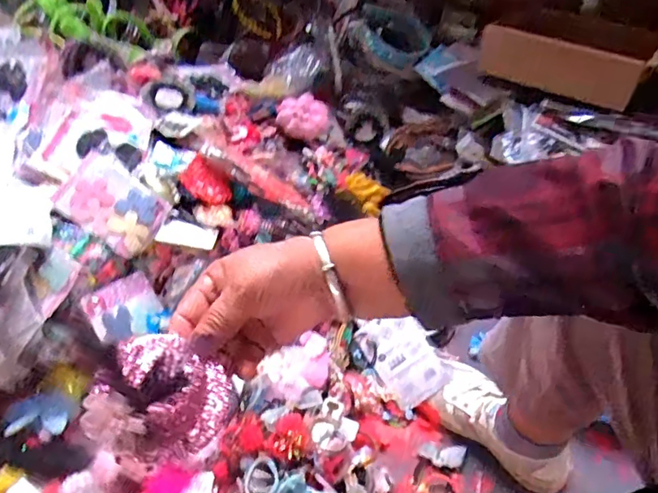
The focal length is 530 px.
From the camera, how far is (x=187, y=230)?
78.8 cm

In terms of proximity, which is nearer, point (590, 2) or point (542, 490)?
point (542, 490)

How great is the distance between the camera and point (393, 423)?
77.0cm

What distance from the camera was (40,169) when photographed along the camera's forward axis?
2.515 ft

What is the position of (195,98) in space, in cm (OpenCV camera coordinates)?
(-24.6, -27.4, 98.4)

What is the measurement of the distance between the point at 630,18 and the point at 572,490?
106.3 cm

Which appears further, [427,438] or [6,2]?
[6,2]

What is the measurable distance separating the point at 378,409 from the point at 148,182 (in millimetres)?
478

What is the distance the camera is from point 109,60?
899 mm

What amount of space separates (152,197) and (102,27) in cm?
40.7

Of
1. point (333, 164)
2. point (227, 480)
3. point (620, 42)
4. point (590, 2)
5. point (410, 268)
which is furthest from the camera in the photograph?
point (620, 42)

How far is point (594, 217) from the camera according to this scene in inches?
12.06

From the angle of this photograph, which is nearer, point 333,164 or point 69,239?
point 69,239

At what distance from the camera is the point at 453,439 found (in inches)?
30.08

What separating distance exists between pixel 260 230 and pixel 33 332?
342 mm

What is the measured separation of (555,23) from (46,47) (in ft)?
3.761

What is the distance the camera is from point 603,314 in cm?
32.4

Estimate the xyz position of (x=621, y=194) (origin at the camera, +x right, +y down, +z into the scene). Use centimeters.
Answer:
(16.5, -2.9, 30.0)

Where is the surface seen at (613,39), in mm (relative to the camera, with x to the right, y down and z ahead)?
(718, -523, 1344)

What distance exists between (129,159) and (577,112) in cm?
74.3

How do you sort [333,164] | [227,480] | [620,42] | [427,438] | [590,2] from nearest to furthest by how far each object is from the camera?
[227,480], [427,438], [333,164], [590,2], [620,42]

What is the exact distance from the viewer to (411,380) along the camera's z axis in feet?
2.598

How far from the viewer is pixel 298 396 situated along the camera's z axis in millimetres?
737
